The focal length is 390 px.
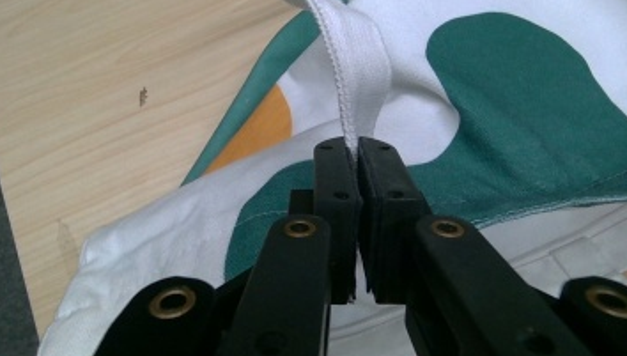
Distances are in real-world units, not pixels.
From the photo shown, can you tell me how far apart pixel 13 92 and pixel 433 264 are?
0.349 metres

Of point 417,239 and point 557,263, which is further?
point 557,263

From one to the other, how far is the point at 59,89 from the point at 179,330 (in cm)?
31.1

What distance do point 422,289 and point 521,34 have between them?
0.576 feet

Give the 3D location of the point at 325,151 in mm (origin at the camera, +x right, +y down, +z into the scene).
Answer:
(4, -8, 116)

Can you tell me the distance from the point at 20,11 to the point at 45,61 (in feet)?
0.191

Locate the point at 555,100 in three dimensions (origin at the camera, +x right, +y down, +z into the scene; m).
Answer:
(0.118, -0.038, 0.182)

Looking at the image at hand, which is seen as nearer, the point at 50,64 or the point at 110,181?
the point at 110,181

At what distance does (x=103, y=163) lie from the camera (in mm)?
275

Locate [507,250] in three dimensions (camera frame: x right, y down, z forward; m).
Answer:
(0.117, 0.044, 0.228)

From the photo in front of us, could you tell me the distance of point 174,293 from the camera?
0.063m

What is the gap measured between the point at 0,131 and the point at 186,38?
15.1 cm

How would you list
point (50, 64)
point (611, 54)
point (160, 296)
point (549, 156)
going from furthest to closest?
point (50, 64) > point (611, 54) > point (549, 156) > point (160, 296)

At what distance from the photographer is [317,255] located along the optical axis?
6.8cm

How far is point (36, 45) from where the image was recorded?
310mm

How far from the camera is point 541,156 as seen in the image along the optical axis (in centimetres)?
16.7

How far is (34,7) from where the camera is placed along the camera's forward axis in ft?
1.056

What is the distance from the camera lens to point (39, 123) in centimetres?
28.8

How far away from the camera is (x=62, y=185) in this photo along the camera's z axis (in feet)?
0.891

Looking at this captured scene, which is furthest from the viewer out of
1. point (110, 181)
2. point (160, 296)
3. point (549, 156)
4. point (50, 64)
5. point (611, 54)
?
point (50, 64)

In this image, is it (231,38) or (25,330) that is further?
(25,330)

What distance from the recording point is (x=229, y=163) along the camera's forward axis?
0.221 metres

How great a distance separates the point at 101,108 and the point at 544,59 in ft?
0.962
